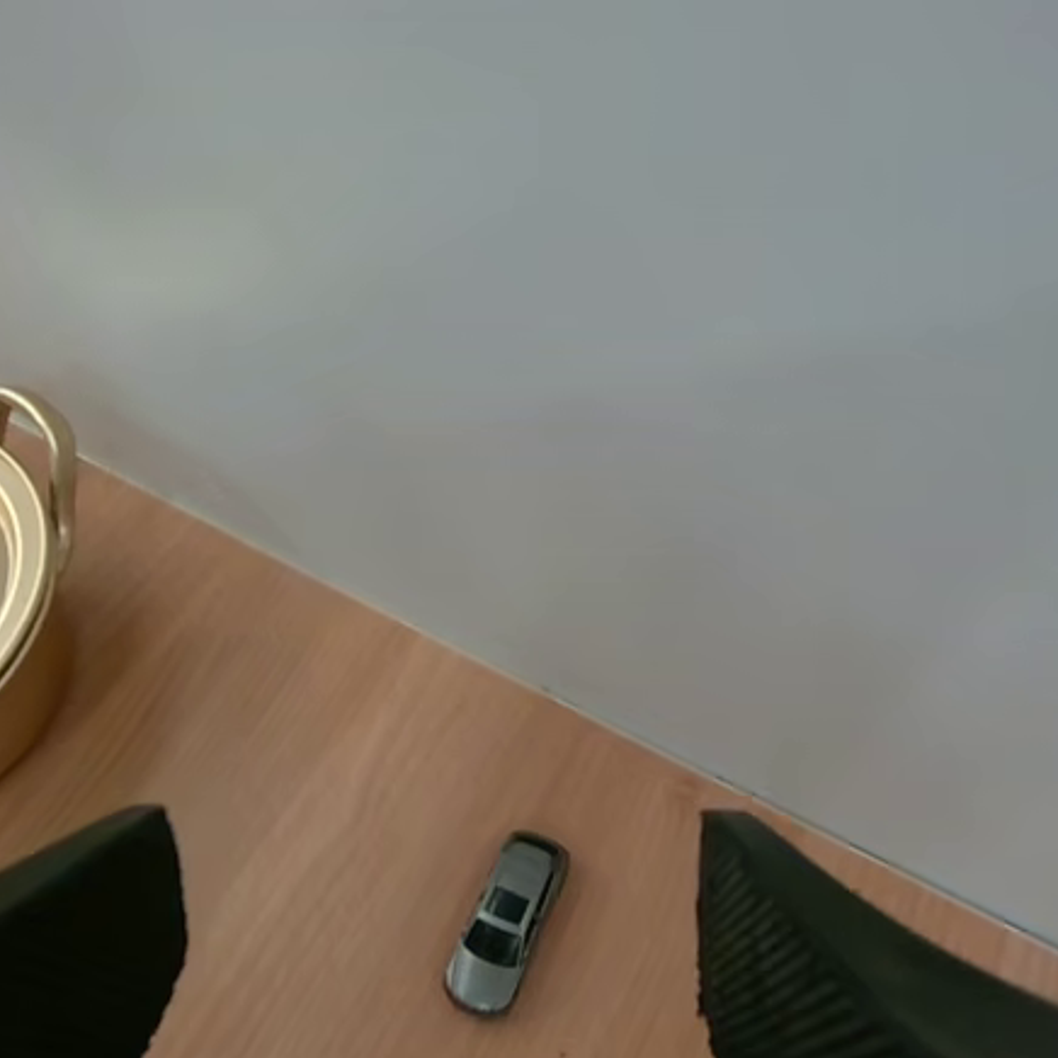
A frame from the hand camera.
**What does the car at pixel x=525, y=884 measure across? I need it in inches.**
About 1.0 in.

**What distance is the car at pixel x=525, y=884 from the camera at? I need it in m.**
About 0.342 m from the camera.

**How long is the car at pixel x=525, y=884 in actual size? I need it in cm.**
close to 6.5 cm

